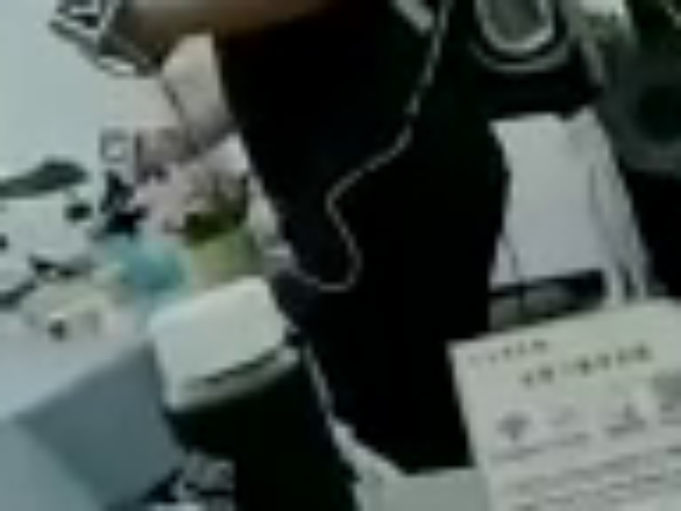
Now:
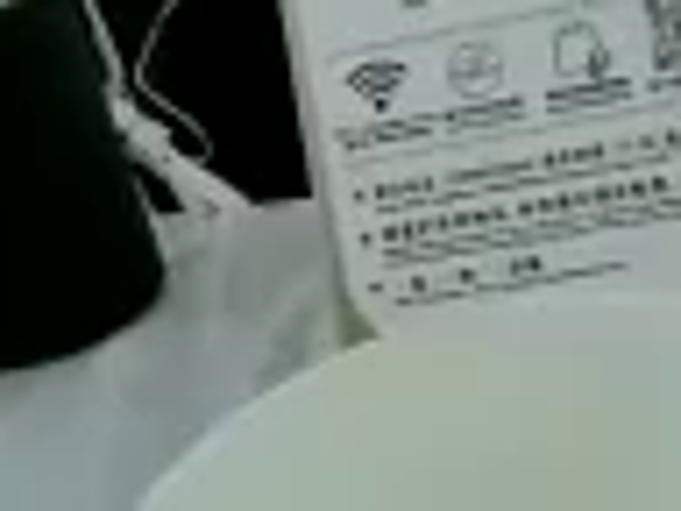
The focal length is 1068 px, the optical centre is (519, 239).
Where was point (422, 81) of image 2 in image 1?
[536, 426]
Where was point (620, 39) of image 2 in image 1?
[641, 400]
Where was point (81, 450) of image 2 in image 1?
out of view
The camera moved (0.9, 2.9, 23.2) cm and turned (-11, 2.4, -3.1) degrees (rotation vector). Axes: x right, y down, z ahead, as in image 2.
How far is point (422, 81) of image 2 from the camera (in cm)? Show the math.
Match in image 1: (536, 426)
Lens distortion: small
Without the rotation = (536, 426) rotated by (11, -2.4, 3.1) degrees = (487, 219)
Shift in y = 219 - 81 = 138 px
Pixels from centre = 219 - 239 = -20 px
Depth = (focal length * move down - pixels from centre * move ahead) / shift = (1068 * 2.9 - (-20) * 23.2) / 138 = (3097.2 - (-464)) / 138 = 3561.2 / 138 = 25.8 cm
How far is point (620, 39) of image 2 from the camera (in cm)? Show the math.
Match in image 1: (641, 400)
Lens distortion: small
Without the rotation = (641, 400) rotated by (11, -2.4, 3.1) degrees = (591, 199)
Shift in y = 199 - 39 = 160 px
Pixels from centre = 199 - 239 = -40 px
Depth = (focal length * move down - pixels from centre * move ahead) / shift = (1068 * 2.9 - (-40) * 23.2) / 160 = (3097.2 - (-928)) / 160 = 4025.2 / 160 = 25.2 cm
